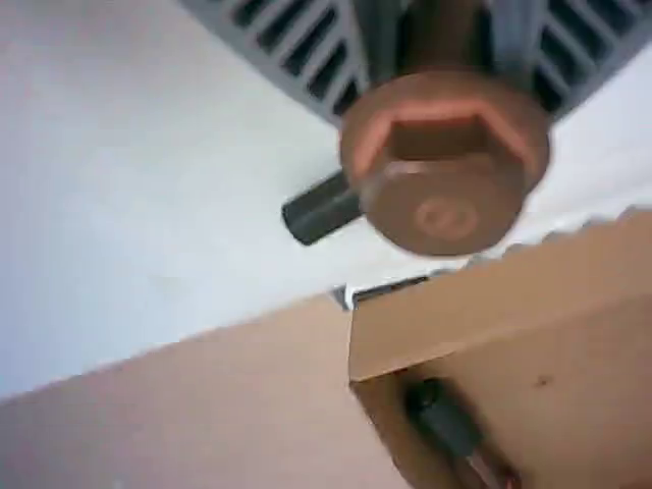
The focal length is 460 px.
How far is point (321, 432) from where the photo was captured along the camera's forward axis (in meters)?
0.28

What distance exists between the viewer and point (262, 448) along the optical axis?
27.8 cm

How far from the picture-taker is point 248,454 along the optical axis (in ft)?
0.91

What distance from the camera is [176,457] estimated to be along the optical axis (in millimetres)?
281

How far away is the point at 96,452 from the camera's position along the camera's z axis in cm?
28.3

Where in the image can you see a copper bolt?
(443, 162)
